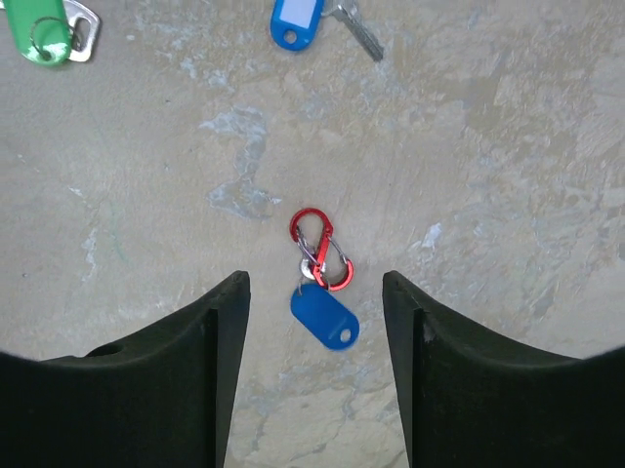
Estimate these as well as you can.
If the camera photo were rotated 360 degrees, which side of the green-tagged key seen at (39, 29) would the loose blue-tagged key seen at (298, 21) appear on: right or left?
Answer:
right
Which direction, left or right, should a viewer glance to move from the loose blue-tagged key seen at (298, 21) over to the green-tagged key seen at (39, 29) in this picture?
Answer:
left
